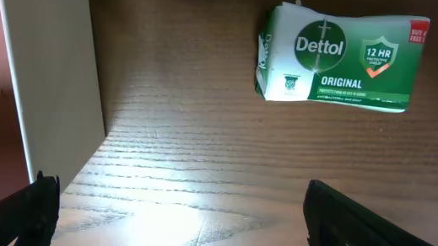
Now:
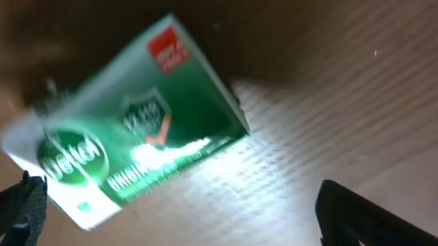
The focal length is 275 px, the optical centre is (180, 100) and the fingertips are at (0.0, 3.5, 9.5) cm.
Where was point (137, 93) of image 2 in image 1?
[388, 40]
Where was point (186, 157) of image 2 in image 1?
[371, 95]
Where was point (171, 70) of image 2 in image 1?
[412, 42]
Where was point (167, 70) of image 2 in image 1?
[411, 40]
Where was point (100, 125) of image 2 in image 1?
[356, 41]
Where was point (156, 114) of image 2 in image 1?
[385, 58]
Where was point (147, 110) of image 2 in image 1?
[383, 52]
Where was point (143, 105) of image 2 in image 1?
[384, 48]
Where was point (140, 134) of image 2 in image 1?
[369, 62]
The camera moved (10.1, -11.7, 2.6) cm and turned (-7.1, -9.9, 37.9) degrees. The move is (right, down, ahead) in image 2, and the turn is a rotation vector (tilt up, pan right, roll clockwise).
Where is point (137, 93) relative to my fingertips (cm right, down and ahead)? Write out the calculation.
Match in image 1: (388, 40)
Lens distortion: small
Without the rotation = (388, 40) rotated by (7.1, 9.9, -37.9) degrees = (373, -168)
Shift in y = -168 - 93 = -261 px
Pixels from centre = -168 - 100 = -268 px
Depth = (focal length * move down - pixels from centre * move ahead) / shift = (275 * (-11.7) - (-268) * 2.6) / (-261) = (-3217.5 - (-696.8)) / (-261) = -2520.7 / (-261) = 9.7 cm
Right of the camera = (x - centre x) * depth / focal length = (137 - 180) * 9.7 / 275 = -1.5 cm
Down from the camera = (y - centre y) * depth / focal length = (93 - 100) * 9.7 / 275 = -0.2 cm
From the fingertips = (right, down, depth) - fingertips = (-1.5, -0.2, 9.7) - (0.0, 3.5, 9.5) = (-1.5, -3.7, 0.2) cm
Between the fingers? no
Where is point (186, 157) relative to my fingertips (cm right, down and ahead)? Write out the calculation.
Match in image 1: (371, 95)
Lens distortion: small
Without the rotation = (371, 95) rotated by (7.1, 9.9, -37.9) degrees = (392, -96)
Shift in y = -96 - 157 = -253 px
Pixels from centre = -96 - 100 = -196 px
Depth = (focal length * move down - pixels from centre * move ahead) / shift = (275 * (-11.7) - (-196) * 2.6) / (-253) = (-3217.5 - (-509.6)) / (-253) = -2707.9 / (-253) = 10.7 cm
Right of the camera = (x - centre x) * depth / focal length = (186 - 180) * 10.7 / 275 = 0.2 cm
Down from the camera = (y - centre y) * depth / focal length = (157 - 100) * 10.7 / 275 = 2.2 cm
From the fingertips = (right, down, depth) - fingertips = (0.2, 2.2, 10.7) - (0.0, 3.5, 9.5) = (0.2, -1.3, 1.2) cm
Between the fingers? no
